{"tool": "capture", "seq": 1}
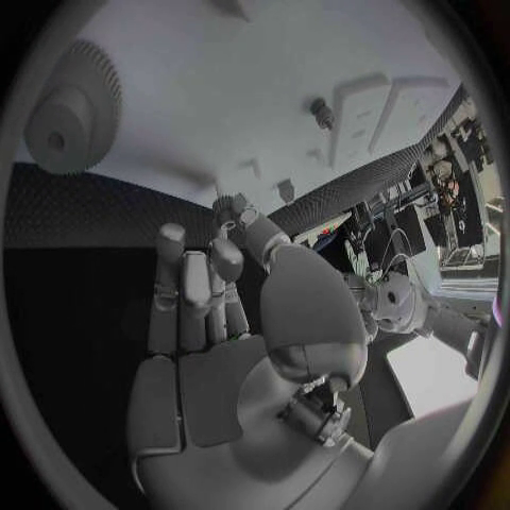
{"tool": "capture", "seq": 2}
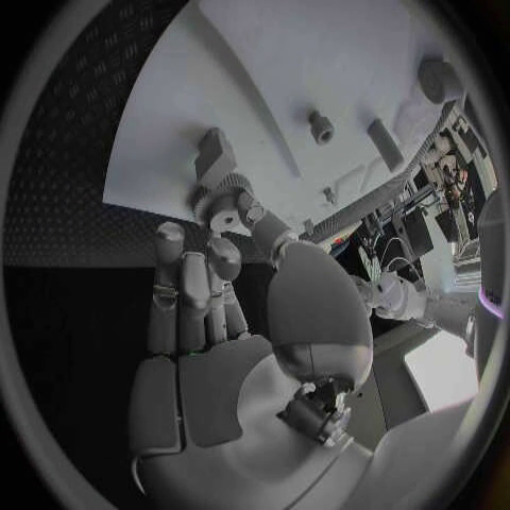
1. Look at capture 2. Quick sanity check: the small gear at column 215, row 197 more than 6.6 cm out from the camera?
yes
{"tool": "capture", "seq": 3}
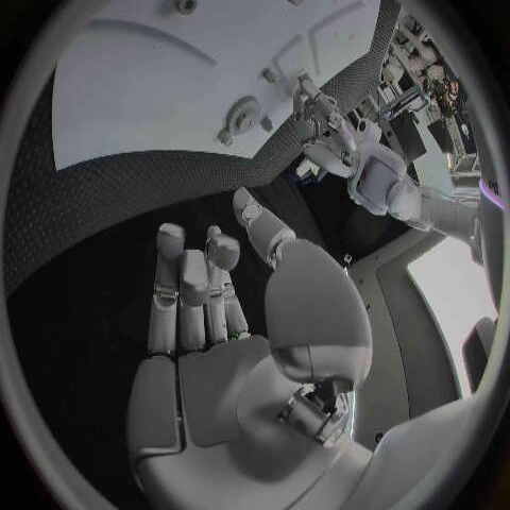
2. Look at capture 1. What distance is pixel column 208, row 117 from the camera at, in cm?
I'd say 7.0 cm.
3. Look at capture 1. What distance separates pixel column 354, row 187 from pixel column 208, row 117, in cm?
Around 37.0 cm, point to point.
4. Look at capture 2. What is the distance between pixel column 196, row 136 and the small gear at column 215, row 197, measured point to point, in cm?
Straight line: 4.8 cm.
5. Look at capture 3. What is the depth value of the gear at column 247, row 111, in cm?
It's about 17.1 cm away.
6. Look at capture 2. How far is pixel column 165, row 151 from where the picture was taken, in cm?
It's roughly 7.0 cm from the lens.
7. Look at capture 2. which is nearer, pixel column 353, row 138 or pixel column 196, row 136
Pixel column 196, row 136.
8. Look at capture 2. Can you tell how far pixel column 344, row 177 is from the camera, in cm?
16.9 cm from the camera.
